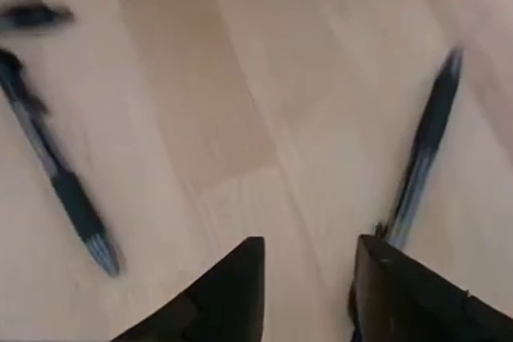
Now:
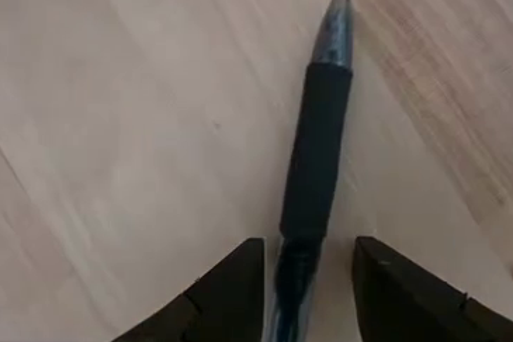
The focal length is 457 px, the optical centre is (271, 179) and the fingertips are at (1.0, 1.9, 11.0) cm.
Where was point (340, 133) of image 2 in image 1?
[447, 118]
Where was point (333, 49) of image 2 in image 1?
[451, 73]
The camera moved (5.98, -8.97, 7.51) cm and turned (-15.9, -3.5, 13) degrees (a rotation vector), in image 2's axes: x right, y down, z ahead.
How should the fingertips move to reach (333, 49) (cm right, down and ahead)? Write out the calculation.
Same point in image 1: (451, 73)
Lens distortion: small
Corrected for the turn = (451, 73) rotated by (15.9, 3.5, -13) degrees = (461, -128)
Shift in y = -128 − 49 = -177 px
Pixels from centre = -128 − 179 = -307 px
Depth = (focal length × move down − pixels from centre × move ahead) ÷ shift = (457 × (-8.97) − (-307) × 7.51) ÷ (-177) = (-4099.29 − (-2305.57)) ÷ (-177) = -1793.72 ÷ (-177) = 10.1 cm
Right of the camera = (x − centre x) × depth ÷ focal length = (333 − 271) × 10.1 ÷ 457 = 1.4 cm
Down from the camera = (y − centre y) × depth ÷ focal length = (49 − 179) × 10.1 ÷ 457 = -2.9 cm
From the fingertips = (right, down, depth) − fingertips = (1.4, -2.9, 10.1) − (1.0, 1.9, 11.0) = (0.4, -4.8, -0.9) cm
Between the fingers? no
